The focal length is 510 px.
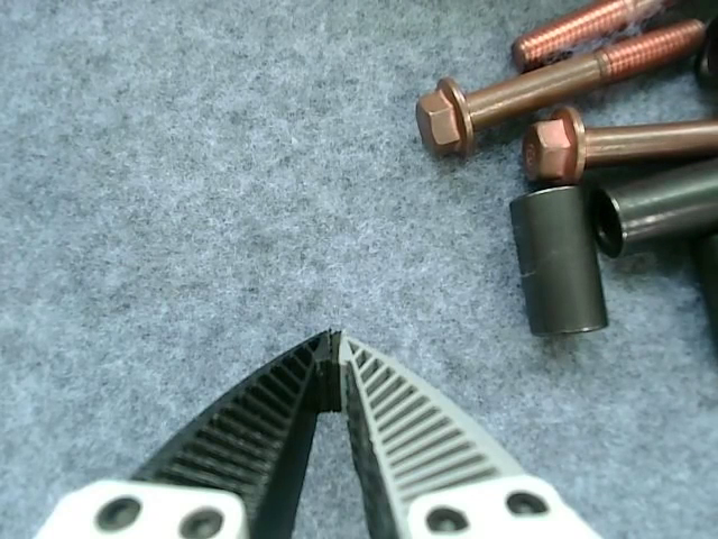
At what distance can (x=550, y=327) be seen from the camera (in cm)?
10.9

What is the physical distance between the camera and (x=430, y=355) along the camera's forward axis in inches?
4.82

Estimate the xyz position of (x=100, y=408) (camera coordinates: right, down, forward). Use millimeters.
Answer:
(-61, 35, 125)

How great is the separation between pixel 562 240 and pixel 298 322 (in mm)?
62

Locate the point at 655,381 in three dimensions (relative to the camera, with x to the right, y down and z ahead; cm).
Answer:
(7.1, 2.7, 11.9)

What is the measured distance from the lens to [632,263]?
0.121m

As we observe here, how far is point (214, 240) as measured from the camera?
0.126 meters

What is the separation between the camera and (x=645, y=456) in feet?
0.384

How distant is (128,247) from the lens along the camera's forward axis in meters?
0.127

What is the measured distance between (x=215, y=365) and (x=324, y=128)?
0.064 metres

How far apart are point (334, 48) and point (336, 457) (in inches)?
3.93

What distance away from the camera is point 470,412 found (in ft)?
0.395

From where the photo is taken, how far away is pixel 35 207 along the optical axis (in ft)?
0.422

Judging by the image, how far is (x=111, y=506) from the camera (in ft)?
0.226

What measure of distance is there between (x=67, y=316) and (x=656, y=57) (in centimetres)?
15.2

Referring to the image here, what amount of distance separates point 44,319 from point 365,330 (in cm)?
8.0

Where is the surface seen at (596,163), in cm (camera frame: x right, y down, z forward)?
(5.3, -2.2, 11.1)

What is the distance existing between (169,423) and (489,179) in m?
0.098
